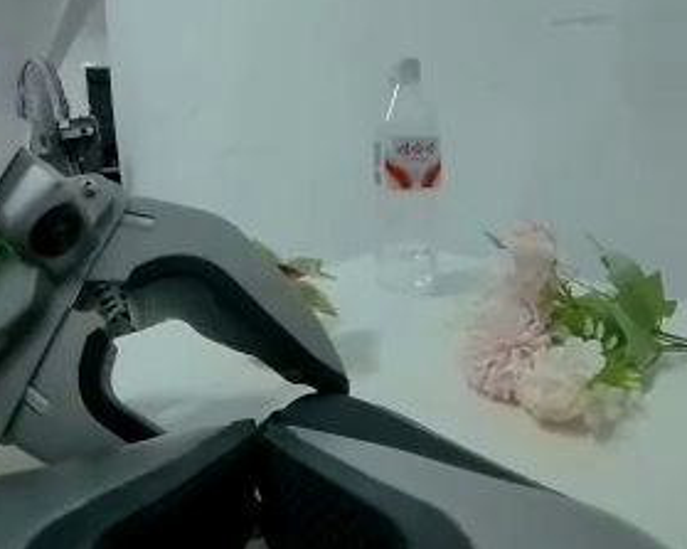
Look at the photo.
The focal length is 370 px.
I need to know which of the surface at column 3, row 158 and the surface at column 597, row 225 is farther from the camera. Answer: the surface at column 597, row 225
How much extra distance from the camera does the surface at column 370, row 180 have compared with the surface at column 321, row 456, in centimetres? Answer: 60.4 cm
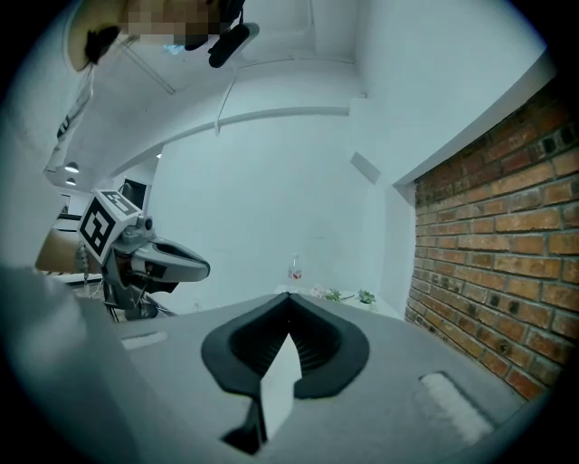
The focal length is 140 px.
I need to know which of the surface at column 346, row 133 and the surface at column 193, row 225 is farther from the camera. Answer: the surface at column 193, row 225
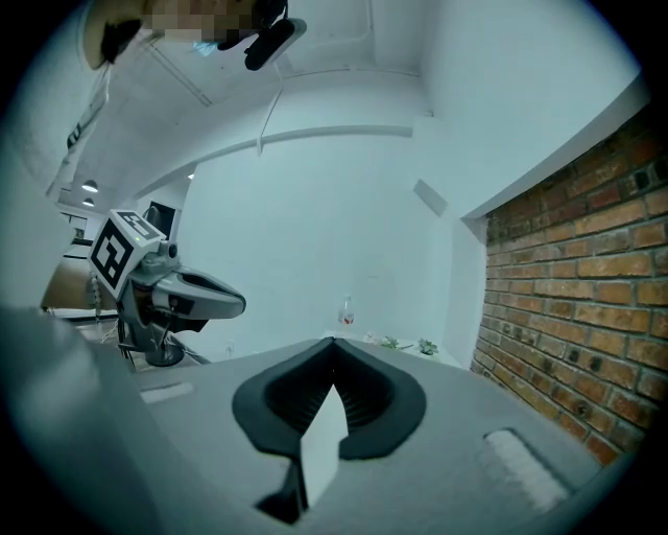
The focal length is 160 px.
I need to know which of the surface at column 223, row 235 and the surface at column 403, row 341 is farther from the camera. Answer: the surface at column 223, row 235
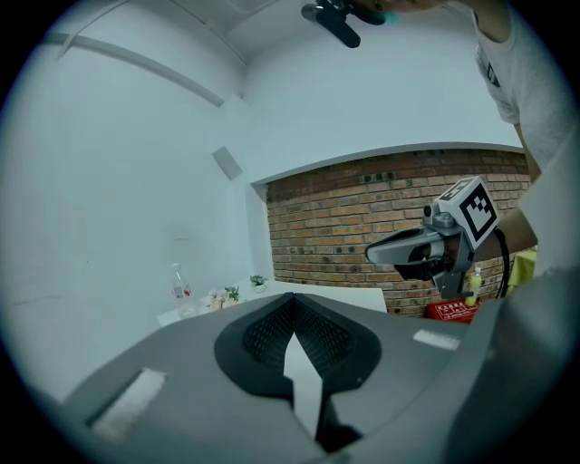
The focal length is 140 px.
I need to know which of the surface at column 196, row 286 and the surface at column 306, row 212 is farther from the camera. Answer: the surface at column 306, row 212
